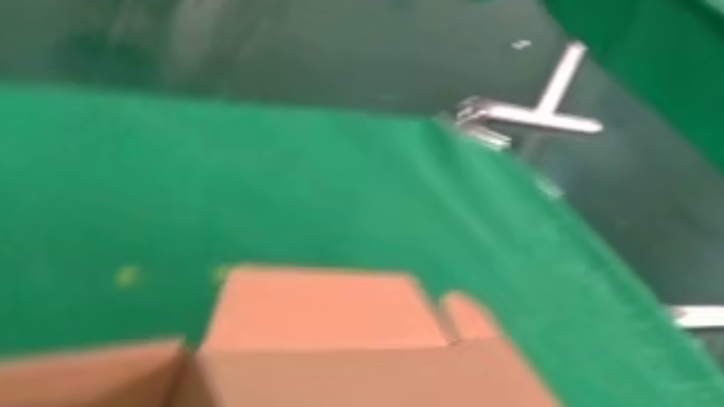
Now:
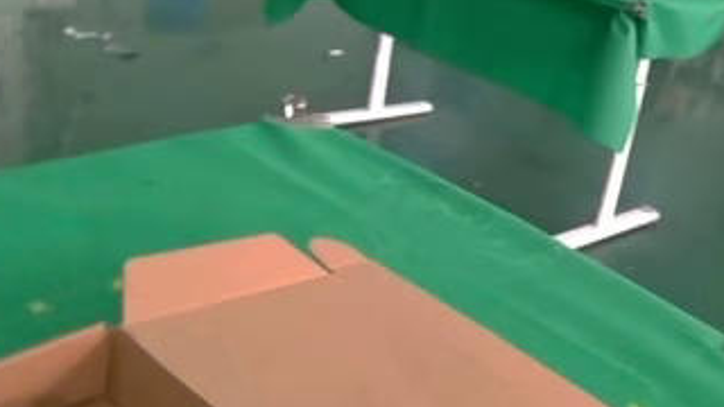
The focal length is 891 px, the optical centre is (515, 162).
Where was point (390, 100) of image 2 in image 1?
[561, 109]
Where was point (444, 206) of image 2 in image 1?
[600, 285]
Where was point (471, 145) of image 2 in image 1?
[625, 180]
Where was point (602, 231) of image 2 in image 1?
out of view
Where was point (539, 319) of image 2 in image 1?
out of view
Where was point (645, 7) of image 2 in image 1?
out of view
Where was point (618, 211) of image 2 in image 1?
out of view
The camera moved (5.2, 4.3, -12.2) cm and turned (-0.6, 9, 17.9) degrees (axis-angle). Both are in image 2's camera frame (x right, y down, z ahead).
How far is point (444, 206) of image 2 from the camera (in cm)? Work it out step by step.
Match in image 1: (600, 285)
Lens distortion: small
Corrected for the turn = (600, 285) rotated by (0.6, -9, -17.9) degrees = (494, 265)
Disparity in y = 265 - 206 = 59 px
Pixels from centre = 265 - 162 = 103 px
Depth = (focal length · move down - pixels from centre · move ahead) / disparity = (891 · 4.3 - 103 · (-12.2)) / 59 = (3831.3 - (-1256.6)) / 59 = 5087.9 / 59 = 86.2 cm
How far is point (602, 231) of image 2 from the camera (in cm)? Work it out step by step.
Match in image 1: out of view, so can't triangulate
Estimated depth ≈ 231.0 cm
